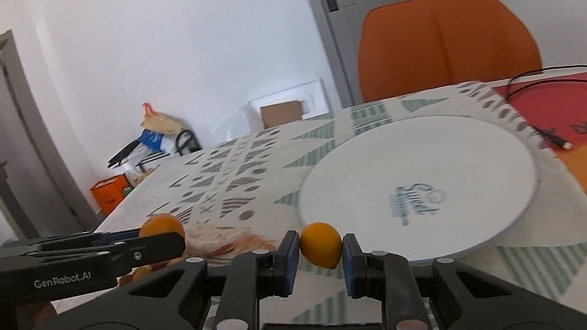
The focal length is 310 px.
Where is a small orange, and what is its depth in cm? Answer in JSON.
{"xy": [319, 240], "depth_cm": 12.6}
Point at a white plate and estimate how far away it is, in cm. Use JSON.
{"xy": [422, 188], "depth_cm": 27.6}
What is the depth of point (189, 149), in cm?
188.1
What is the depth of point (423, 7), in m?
0.692
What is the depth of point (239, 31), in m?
1.594
